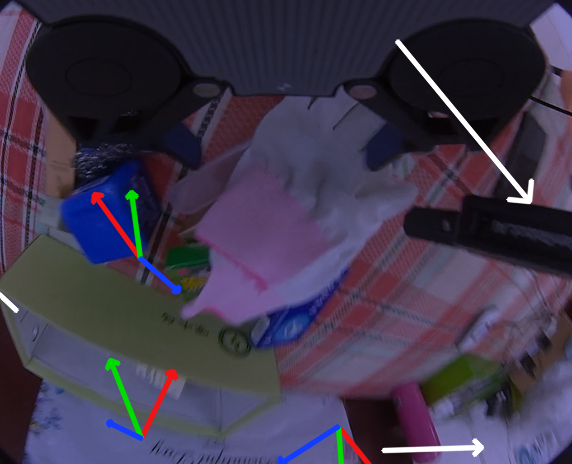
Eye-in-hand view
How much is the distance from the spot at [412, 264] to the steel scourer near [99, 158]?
29.9 centimetres.
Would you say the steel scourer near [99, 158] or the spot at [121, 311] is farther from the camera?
The spot at [121, 311].
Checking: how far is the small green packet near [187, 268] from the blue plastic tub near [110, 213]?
6.4 centimetres.
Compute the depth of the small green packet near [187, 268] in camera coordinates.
17.0 centimetres.
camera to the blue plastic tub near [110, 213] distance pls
13.9 centimetres.
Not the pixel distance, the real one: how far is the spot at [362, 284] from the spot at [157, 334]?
20.3 centimetres.
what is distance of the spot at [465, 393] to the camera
43.4 centimetres.
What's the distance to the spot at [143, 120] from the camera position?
6.8 centimetres.
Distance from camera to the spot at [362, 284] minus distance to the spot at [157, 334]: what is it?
7.8 centimetres.
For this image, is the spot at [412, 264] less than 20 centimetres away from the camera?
No.
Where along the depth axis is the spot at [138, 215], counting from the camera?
15.5 centimetres.
